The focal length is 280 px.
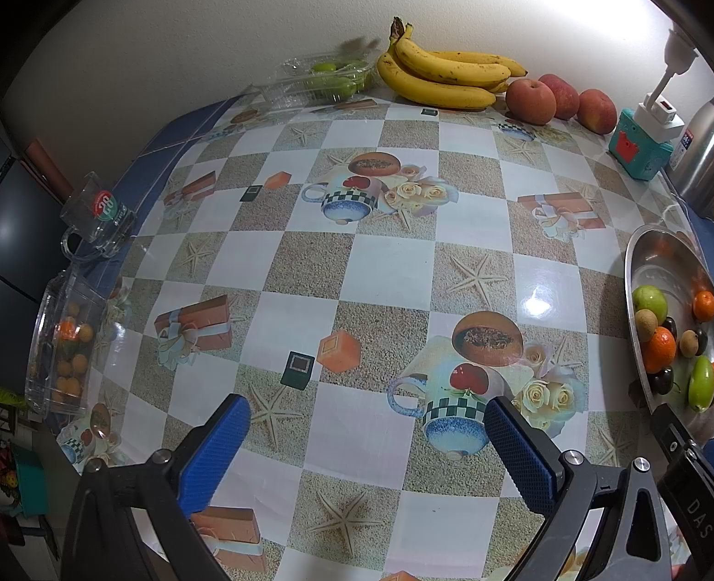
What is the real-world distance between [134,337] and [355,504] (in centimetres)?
26.1

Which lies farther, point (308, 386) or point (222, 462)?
point (308, 386)

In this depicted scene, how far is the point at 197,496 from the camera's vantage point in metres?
0.056

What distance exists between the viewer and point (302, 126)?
0.323m

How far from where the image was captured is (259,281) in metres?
0.225

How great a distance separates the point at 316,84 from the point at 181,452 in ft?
1.427

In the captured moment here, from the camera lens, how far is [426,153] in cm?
26.5

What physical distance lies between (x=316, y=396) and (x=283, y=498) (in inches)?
3.05

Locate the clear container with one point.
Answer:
(61,348)

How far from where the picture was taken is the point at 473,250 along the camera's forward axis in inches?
8.24

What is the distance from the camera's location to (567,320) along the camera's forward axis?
171 millimetres

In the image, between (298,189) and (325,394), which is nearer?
(325,394)

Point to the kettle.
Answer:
(703, 159)

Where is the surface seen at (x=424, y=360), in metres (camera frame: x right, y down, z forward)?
(0.044, 0.045, 0.177)

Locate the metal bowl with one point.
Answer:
(636, 284)

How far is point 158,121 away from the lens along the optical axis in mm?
504

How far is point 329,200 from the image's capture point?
253 millimetres

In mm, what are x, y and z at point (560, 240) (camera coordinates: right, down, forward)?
(179, -48, 201)

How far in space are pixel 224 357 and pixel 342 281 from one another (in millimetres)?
110

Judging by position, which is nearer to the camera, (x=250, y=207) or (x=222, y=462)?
(x=222, y=462)
